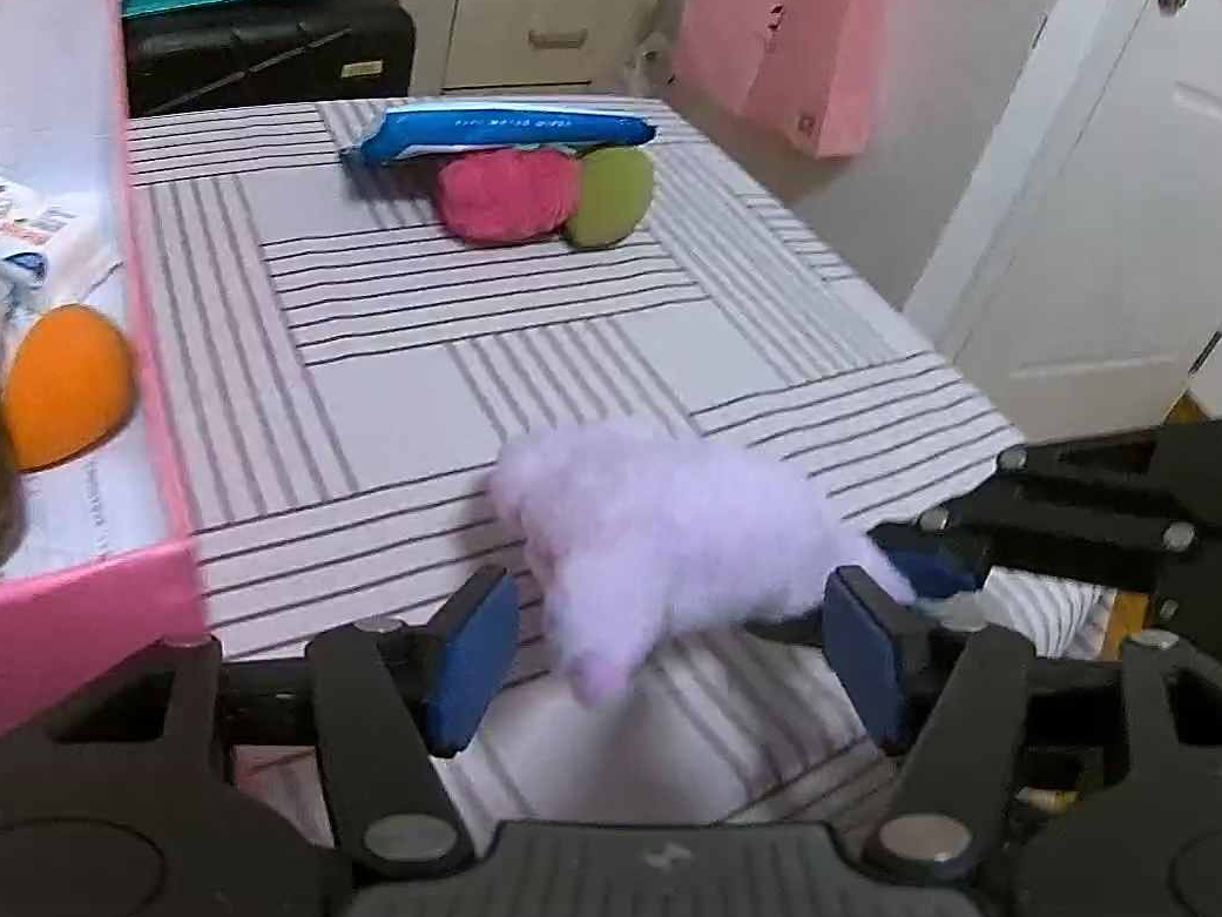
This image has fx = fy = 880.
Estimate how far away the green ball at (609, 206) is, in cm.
41.1
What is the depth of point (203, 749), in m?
0.068
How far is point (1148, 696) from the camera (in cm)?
8.1
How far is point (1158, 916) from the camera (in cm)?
4.5
